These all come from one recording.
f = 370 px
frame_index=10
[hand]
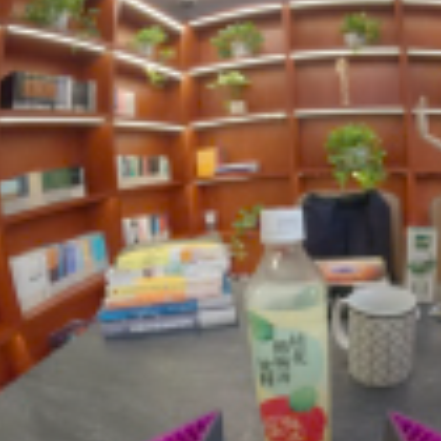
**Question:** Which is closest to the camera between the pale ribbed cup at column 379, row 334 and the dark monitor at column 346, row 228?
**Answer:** The pale ribbed cup is closer to the camera.

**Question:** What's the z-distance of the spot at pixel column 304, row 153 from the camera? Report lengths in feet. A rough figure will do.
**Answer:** I'd estimate 9 feet.

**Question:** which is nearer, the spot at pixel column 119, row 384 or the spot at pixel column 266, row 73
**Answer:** The spot at pixel column 119, row 384 sits closer.

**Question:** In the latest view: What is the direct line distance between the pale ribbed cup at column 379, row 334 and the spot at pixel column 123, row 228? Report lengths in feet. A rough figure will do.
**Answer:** Close to 7 feet.

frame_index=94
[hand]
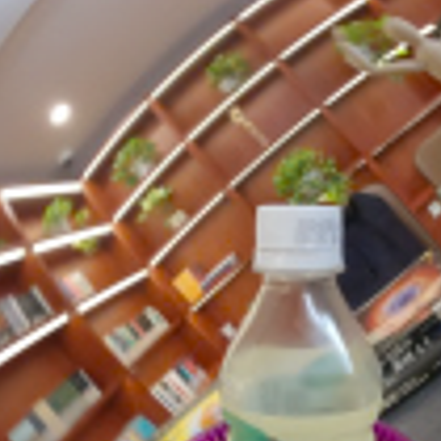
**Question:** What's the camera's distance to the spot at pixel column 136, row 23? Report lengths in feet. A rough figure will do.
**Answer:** About 7 feet from the camera.

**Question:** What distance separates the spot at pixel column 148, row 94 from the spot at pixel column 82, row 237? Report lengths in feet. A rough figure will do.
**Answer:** I'd say 3 feet.

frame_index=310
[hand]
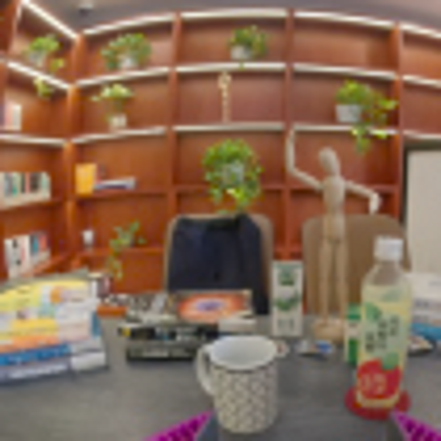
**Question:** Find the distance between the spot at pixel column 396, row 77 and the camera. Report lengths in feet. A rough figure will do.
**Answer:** Roughly 7 feet.

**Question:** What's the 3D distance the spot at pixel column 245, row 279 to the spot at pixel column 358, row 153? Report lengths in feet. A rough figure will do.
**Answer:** Around 6 feet, point to point.

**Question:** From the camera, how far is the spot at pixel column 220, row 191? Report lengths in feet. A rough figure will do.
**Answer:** The depth is 8 feet.

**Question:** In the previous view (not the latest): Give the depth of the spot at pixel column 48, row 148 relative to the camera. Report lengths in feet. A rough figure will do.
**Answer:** Looks like 8 feet.

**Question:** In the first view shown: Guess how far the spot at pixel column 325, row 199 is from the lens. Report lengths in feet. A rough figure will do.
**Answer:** It's 4 feet away.

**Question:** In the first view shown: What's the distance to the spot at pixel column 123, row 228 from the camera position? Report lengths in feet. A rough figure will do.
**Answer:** Its depth is about 8 feet.

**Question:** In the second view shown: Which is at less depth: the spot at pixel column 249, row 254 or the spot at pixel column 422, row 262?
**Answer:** The spot at pixel column 422, row 262 is closest.

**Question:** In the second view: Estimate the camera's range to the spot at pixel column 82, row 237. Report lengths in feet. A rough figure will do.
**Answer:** About 8 feet.

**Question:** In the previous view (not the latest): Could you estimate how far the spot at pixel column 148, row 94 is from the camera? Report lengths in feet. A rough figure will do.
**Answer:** Estimated at 8 feet.

